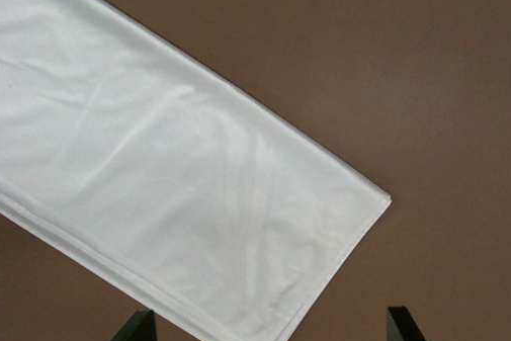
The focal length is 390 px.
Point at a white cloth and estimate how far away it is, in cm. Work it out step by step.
Pixel: (117, 149)
Endpoints: (61, 250), (187, 55)
Span in pixels = sqrt((187 - 61)^2 + (250 - 55)^2) = 232 px
Physical span ≈ 35.6 cm
Distance from the camera = focal length * physical span / span in pixels = 390 * 35.6 / 232 = 59.8 cm
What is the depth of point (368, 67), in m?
0.568
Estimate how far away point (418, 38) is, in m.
0.563
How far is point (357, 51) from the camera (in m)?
0.566
